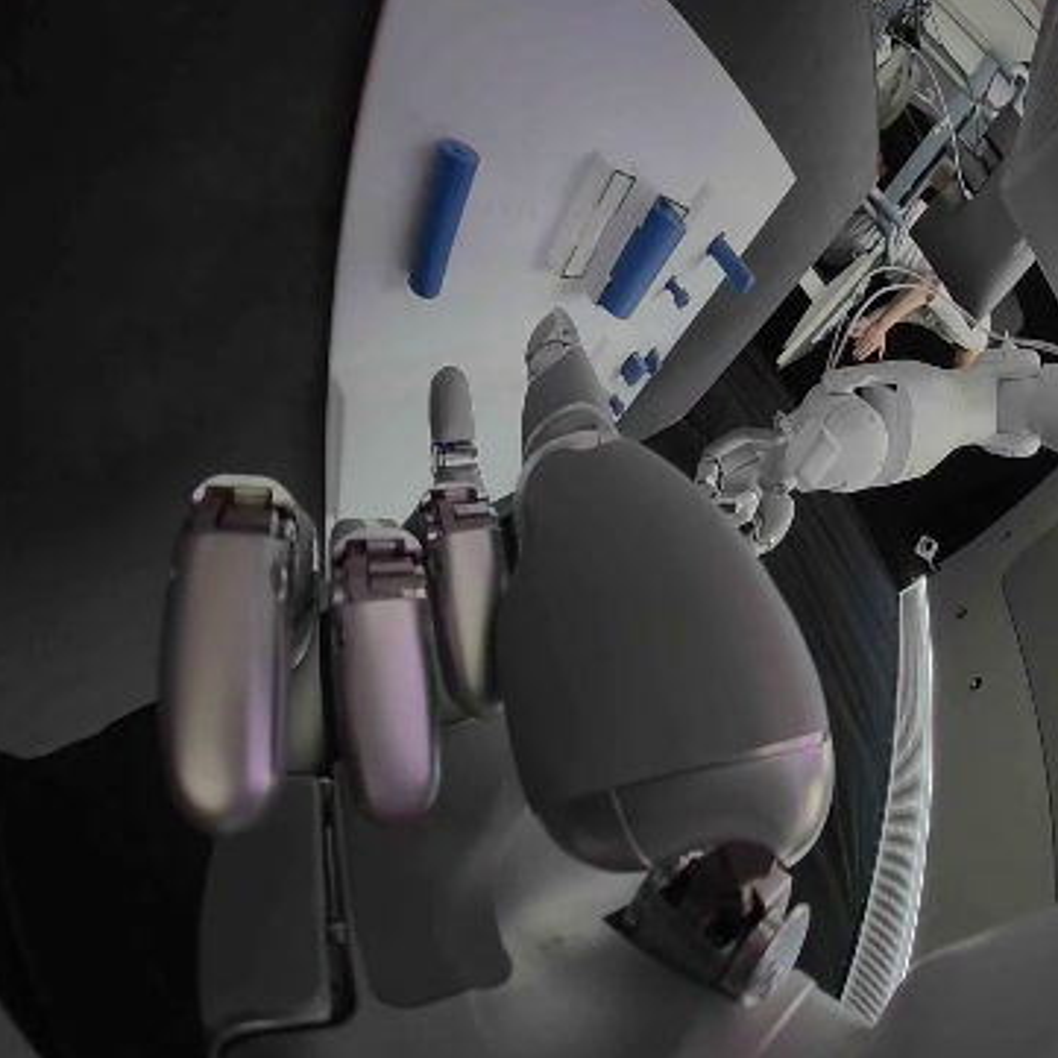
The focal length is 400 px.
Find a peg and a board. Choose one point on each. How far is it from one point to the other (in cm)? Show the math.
Peg: at (444, 218), depth ≈ 12.9 cm
Board: at (546, 71), depth ≈ 11.8 cm
Difference in the image plane ≈ 5.9 cm
Depth difference = 12.9 - 11.8 = 1.1 cm
Straight-line distance = √(difference in the image plane² + depth difference²) = √(5.9² + 1.1²) = 6.0 cm
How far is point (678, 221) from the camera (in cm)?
19.2
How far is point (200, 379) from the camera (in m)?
0.126
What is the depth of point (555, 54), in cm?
11.4
